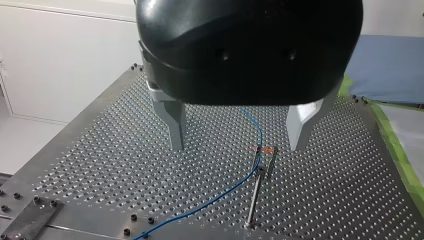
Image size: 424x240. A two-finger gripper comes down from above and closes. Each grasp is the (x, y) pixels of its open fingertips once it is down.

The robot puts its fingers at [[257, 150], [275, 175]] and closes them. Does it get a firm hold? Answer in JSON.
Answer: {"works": true}

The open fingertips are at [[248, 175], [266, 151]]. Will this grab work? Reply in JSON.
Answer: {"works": true}

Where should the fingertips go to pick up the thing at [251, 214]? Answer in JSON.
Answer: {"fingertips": [[241, 165], [282, 158]]}

